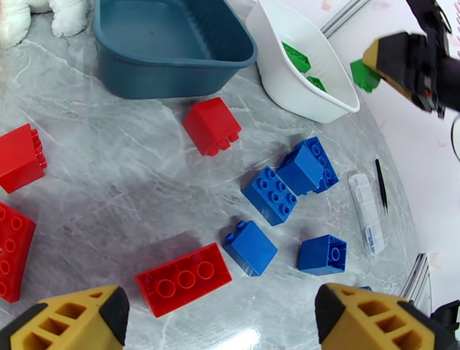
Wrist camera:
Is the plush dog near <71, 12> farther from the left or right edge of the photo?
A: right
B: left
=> A
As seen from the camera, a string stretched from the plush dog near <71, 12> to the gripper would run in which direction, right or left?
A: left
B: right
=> B
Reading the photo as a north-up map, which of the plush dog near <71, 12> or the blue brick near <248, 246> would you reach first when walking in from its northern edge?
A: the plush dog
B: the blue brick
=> A
